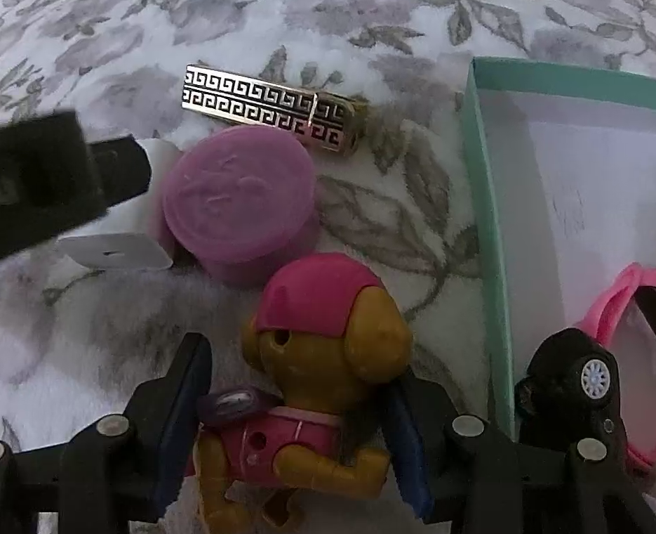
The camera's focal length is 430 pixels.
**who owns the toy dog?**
Can't tell from the photo.

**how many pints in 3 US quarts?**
6 US pints

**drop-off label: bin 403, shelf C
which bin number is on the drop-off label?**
Bin 403

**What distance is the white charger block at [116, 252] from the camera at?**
Estimated at 13.9 cm.

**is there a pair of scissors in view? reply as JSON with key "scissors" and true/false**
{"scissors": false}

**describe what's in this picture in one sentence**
A black gripper is around a brown toy dog with a pink hat on a floral fabric, with a round purple container, a white block, a patterned gold-and-black item and a teal-edged box holding a black toy car nearby.

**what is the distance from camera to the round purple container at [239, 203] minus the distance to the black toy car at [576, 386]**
Looks like 3.6 cm.

